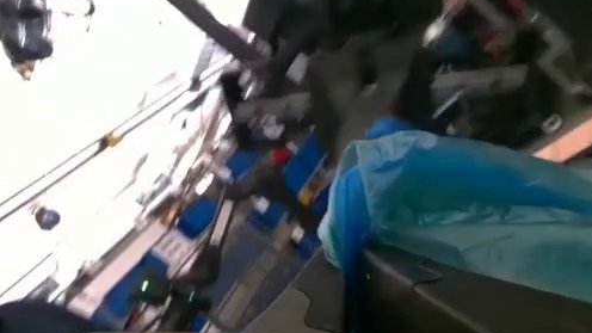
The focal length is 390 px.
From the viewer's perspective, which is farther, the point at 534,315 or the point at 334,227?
the point at 334,227

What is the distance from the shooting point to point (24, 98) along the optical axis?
3.142 metres

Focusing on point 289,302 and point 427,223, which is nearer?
point 289,302

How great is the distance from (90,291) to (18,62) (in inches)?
68.63

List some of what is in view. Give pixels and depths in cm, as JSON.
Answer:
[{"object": "bag", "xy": [400, 170], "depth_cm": 10.1}]

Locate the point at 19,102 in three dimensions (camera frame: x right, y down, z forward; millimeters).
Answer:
(-2198, -511, 3126)

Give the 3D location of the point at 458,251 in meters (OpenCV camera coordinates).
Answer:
(0.042, 0.022, 0.097)

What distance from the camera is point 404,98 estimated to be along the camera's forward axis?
0.204 m

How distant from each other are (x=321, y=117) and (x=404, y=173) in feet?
0.424

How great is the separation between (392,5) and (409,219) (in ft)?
0.572

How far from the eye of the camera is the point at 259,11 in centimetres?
30.2

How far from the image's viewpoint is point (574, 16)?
1.583 ft

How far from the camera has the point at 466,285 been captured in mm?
62

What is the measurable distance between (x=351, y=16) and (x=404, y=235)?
182mm

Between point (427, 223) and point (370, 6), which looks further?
point (370, 6)

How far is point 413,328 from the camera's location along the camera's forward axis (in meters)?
0.060

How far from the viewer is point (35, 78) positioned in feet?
9.954

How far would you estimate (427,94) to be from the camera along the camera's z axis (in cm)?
21.8
